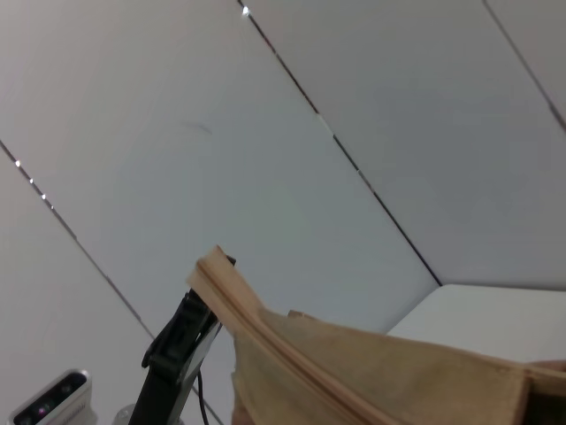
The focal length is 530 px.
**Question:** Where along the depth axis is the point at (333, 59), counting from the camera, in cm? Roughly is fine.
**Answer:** Roughly 79 cm.

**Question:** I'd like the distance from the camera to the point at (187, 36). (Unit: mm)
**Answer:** Roughly 793 mm.

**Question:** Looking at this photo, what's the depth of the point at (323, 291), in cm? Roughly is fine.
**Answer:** Roughly 83 cm.

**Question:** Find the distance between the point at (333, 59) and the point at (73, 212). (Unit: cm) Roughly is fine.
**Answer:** Roughly 43 cm.

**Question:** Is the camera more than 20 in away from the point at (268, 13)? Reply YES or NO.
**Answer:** YES.

